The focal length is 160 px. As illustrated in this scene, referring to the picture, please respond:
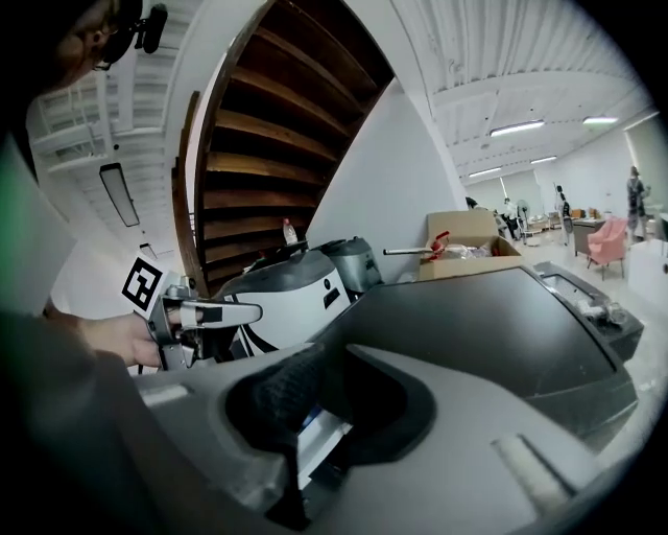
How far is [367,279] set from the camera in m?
1.24

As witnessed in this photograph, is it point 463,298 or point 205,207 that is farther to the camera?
point 205,207

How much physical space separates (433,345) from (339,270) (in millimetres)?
981

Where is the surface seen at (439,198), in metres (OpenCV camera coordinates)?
(0.946, -0.614, 1.182)

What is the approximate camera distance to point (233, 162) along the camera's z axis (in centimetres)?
86.4

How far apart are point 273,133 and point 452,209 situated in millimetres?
1565

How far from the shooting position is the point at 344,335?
1.236 feet

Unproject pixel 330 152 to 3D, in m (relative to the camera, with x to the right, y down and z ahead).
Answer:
(-0.035, -1.167, 1.392)

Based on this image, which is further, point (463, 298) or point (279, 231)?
point (279, 231)

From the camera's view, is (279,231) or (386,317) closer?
(386,317)

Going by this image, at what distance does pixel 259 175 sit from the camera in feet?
3.43

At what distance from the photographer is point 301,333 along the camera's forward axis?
55.7 centimetres

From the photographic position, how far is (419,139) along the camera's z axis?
110.2 centimetres

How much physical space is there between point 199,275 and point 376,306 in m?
1.54

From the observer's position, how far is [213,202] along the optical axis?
94.5cm

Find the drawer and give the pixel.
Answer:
[318, 429]

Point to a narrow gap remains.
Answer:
[325, 361]

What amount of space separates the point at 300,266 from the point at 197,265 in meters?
1.25

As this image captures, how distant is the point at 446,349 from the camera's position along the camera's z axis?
0.710 feet
